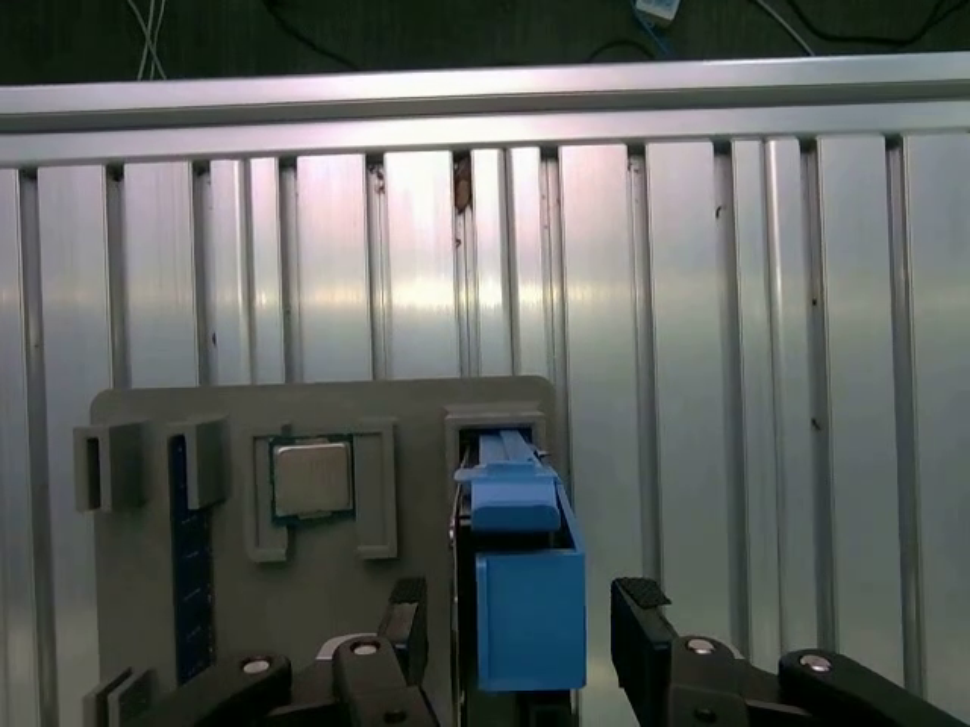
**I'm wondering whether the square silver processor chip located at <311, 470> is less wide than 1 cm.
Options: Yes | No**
No

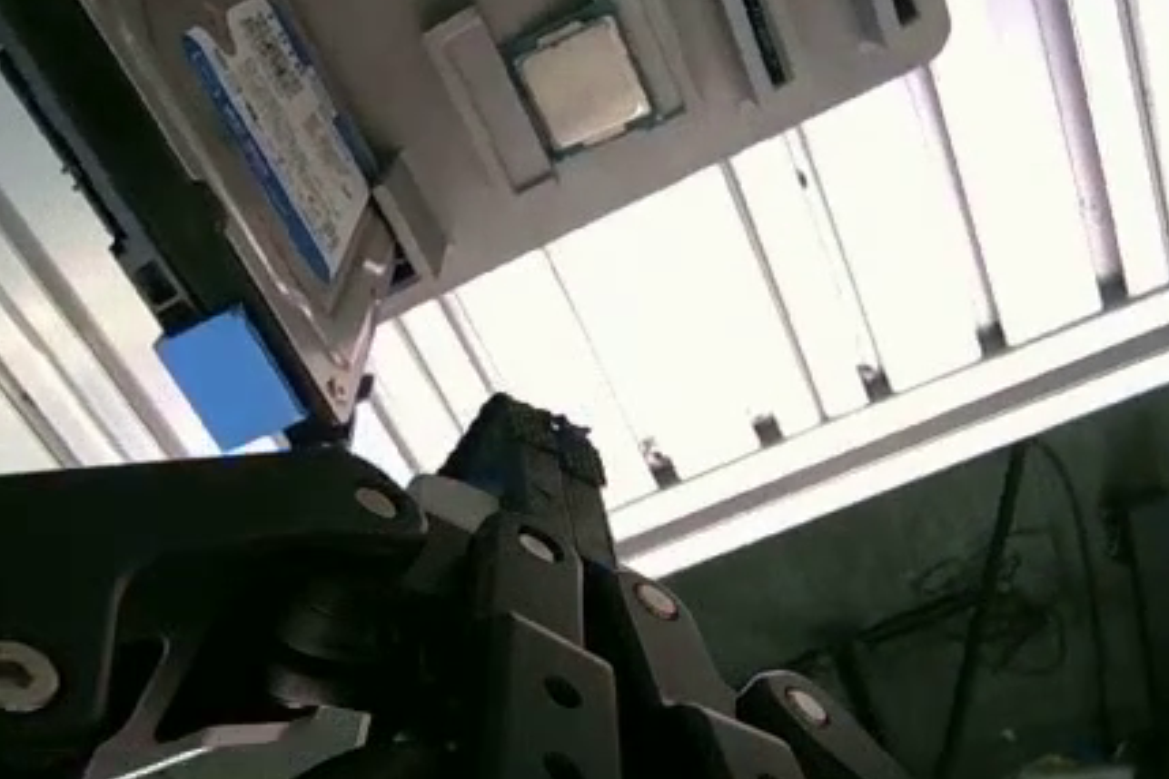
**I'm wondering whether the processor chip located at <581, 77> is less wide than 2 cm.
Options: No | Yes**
No

